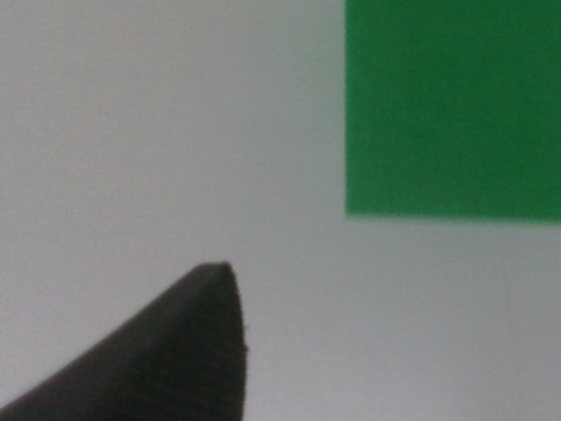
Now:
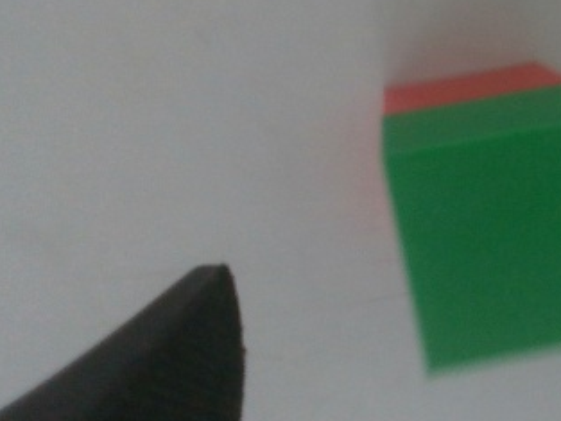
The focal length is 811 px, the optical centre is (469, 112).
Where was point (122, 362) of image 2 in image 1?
on the gripper
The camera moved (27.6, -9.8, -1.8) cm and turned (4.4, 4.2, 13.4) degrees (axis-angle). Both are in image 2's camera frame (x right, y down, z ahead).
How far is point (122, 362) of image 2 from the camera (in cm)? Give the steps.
Same point in image 1: it moves with the camera, so can't triangulate
Depth by eye ≈ 8.8 cm
